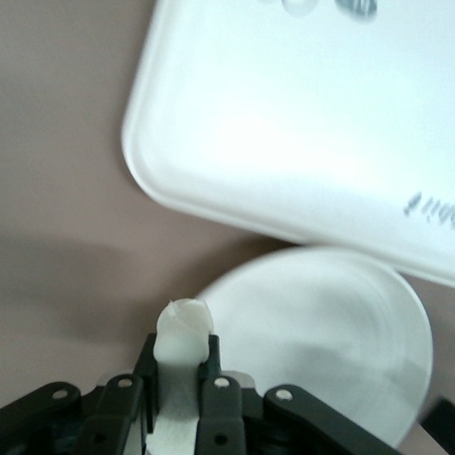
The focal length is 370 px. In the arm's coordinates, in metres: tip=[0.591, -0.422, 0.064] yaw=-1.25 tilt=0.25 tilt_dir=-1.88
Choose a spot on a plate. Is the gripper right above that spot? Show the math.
Plate: at (325, 321)
Going straight down, the gripper lands at: (181, 370)
Gap right in the picture ~ 0.106 m
Gap up in the picture ~ -0.020 m (as if seen from straight overhead; perspective puts the point's pixel above the landing spot)
Picture right, in the arm's axes = (cos(yaw), sin(yaw)) = (cos(-1.25), sin(-1.25)) = (0.315, -0.949)
Picture up, in the arm's axes = (-sin(yaw), cos(yaw)) = (0.949, 0.315)
Move = gap right * picture right + gap up * picture up = 0.106 * (0.315, -0.949) + (-0.020) * (0.949, 0.315) = (0.014, -0.107) m
Goal = tip + move = (0.591, -0.422) + (0.014, -0.107) = (0.605, -0.529) m
Length of the move = sqrt(0.014**2 + (-0.107)**2) = 0.108 m
Lined up (within 0.02 m)? 0.108 >= 0.02, so no
